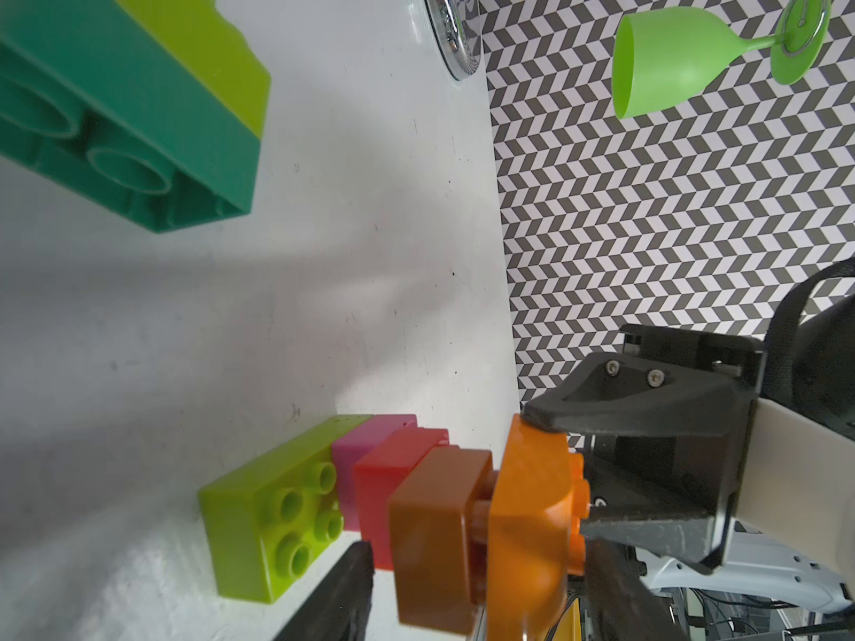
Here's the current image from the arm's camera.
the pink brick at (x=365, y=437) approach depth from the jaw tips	1.5 inches
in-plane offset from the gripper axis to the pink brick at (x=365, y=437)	1.4 inches left and 0.1 inches up
